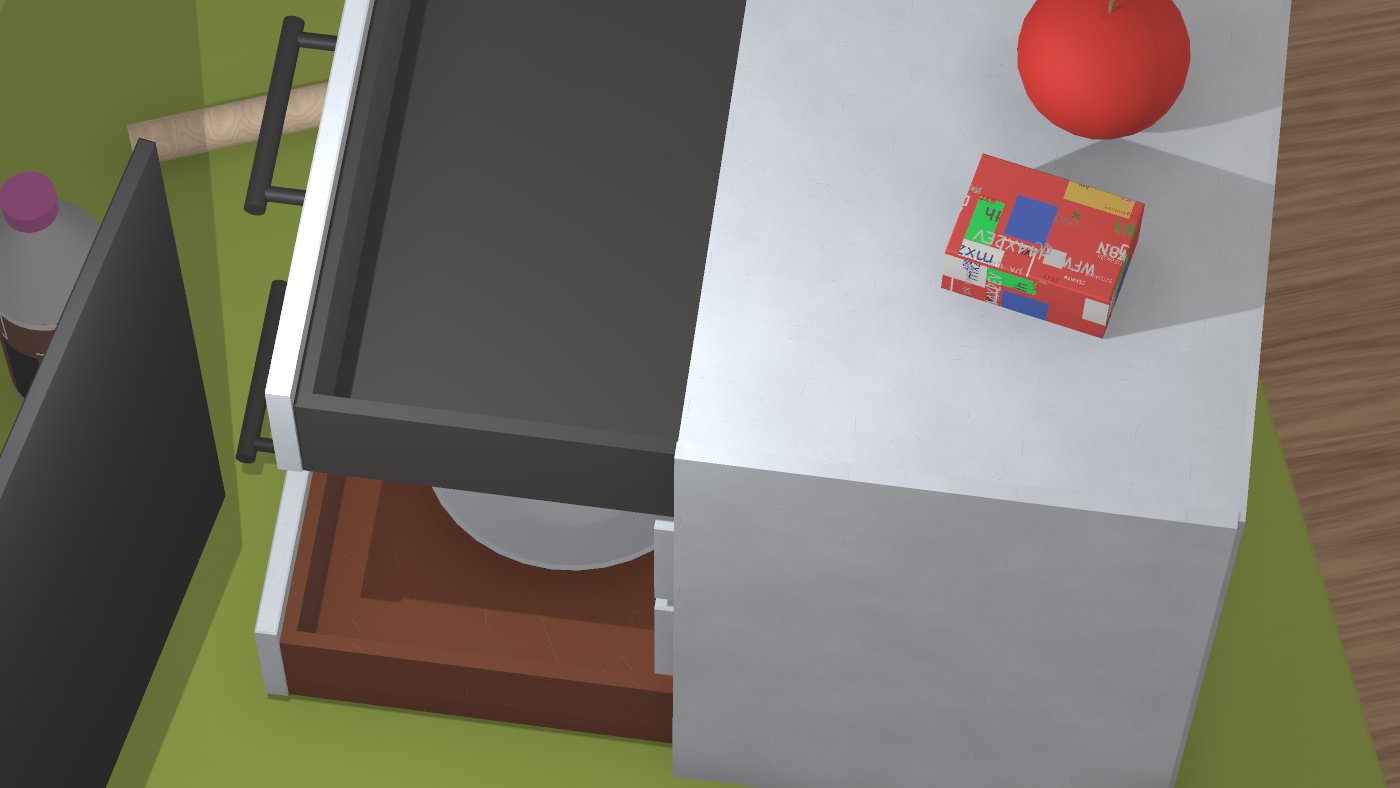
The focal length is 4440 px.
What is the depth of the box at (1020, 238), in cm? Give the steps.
Real size: about 8.2 cm
Edges: (958, 219), (1126, 272)
Size in pixels = sqrt((1126 - 958)^2 + (272 - 219)^2) = 176 px
Depth = focal length * real size / size in pixels = 4440 * 8.2 / 176 = 206.9 cm
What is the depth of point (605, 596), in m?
2.438
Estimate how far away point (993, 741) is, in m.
2.301
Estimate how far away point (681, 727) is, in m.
2.341
